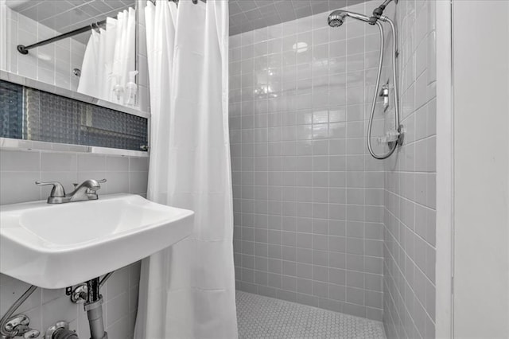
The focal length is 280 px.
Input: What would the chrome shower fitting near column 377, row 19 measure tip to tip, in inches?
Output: Probably 25.9 in.
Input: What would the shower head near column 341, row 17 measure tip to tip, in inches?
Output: Probably 7.7 in.
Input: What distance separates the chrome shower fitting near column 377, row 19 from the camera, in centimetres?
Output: The camera is 137.2 cm from the chrome shower fitting near column 377, row 19.
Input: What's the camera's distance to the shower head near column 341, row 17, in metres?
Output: Looks like 1.333 m.
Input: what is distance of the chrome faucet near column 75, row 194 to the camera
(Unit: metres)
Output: Roughly 0.988 m.
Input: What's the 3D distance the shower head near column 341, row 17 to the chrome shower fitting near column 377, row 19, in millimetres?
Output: roughly 193 mm
